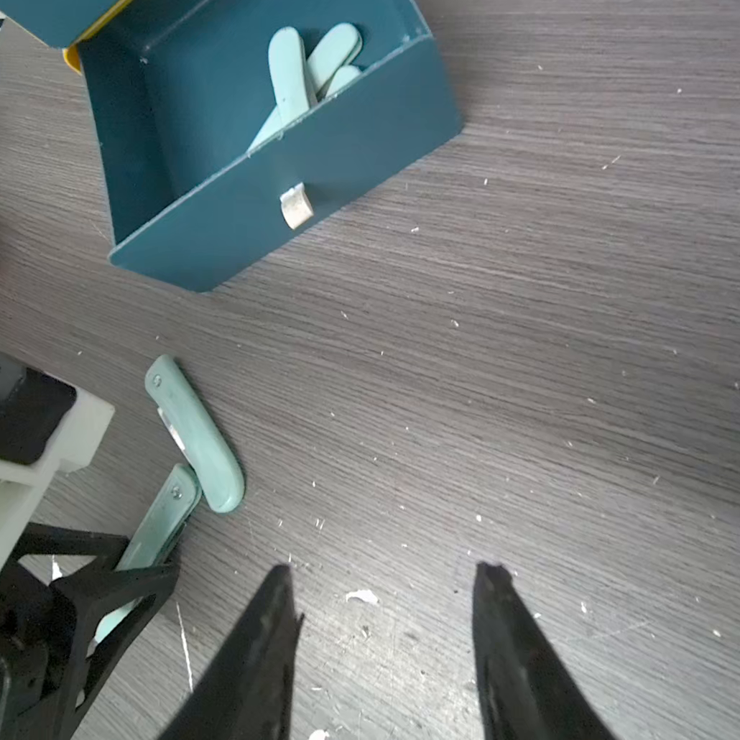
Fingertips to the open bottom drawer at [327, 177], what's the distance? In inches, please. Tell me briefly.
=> The distance separating the open bottom drawer at [327, 177] from the fingertips is 7.8 inches.
